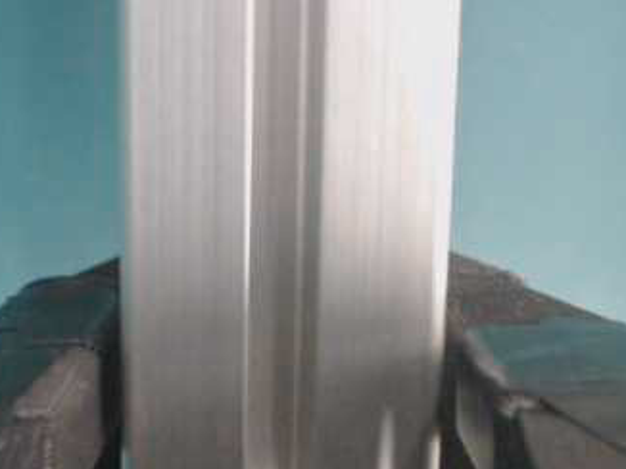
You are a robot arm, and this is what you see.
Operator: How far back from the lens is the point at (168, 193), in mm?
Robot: 106 millimeters
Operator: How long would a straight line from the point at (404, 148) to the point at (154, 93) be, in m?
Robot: 0.022 meters
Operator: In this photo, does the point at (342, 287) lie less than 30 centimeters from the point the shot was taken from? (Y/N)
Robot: Y
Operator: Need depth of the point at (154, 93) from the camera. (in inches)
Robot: 4.1 inches
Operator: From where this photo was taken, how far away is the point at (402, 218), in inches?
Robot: 4.2 inches
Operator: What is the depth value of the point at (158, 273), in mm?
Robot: 107 millimeters
